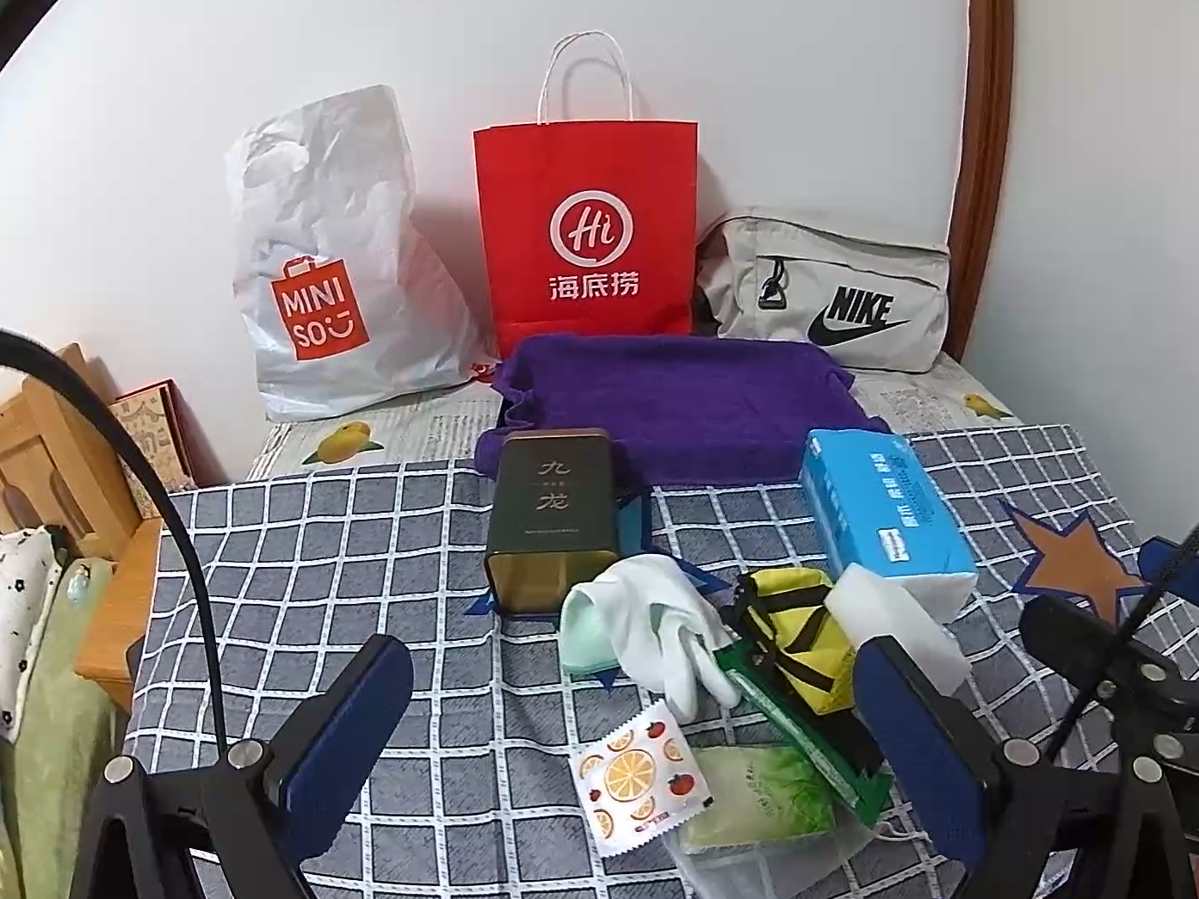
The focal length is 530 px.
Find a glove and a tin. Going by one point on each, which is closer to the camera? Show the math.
Glove: at (661, 632), depth ≈ 27.5 cm
Tin: at (551, 529), depth ≈ 30.4 cm
Comparison: 27.5 < 30.4
Answer: glove
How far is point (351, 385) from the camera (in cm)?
47.5
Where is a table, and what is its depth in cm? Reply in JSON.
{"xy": [317, 563], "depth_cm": 34.9}
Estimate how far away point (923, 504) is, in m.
0.327
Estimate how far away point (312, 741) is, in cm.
6.7
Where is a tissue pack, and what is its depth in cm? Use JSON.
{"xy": [885, 512], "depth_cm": 32.2}
